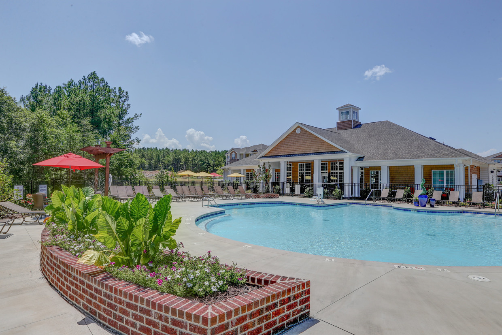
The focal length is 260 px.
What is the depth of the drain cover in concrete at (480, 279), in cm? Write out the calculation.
Opposite edges: (467, 276), (490, 280)
Actual size: about 33.0 cm
Size in the image = sqrt((490 - 467)^2 + (280 - 276)^2) = 23 px
Depth = focal length * actual size / size in the image = 260 * 33.0 / 23 = 373.0 cm
